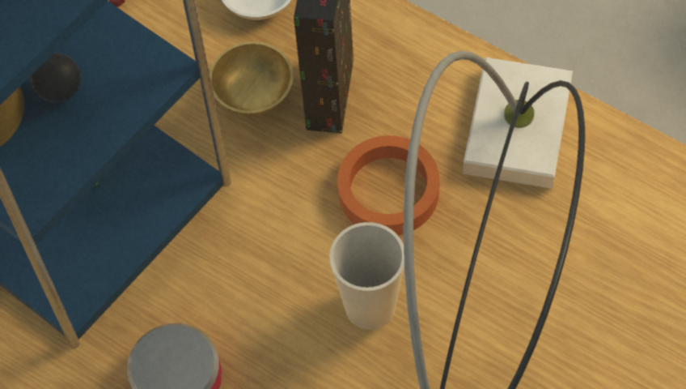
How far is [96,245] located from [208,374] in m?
0.186

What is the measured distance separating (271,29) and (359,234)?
32.1 cm

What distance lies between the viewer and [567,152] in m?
1.618

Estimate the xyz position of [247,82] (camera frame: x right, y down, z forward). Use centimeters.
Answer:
(-9.8, -11.5, 166.8)

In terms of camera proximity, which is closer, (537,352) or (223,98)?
(537,352)

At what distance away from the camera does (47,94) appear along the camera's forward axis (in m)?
1.390

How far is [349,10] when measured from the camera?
1.585 m

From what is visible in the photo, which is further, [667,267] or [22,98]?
[667,267]

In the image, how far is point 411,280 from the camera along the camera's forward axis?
1227mm

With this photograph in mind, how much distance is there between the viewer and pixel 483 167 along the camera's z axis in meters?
1.589

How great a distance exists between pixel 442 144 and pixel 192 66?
0.312m

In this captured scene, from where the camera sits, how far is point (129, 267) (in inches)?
61.43

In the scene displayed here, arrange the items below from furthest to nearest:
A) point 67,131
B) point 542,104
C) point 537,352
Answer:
point 542,104
point 537,352
point 67,131

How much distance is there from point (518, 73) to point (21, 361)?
1.853 ft

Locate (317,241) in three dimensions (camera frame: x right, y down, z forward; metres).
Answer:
(-0.025, 0.046, 1.582)

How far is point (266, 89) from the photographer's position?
1663 mm

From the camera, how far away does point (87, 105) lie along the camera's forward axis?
1.415 m
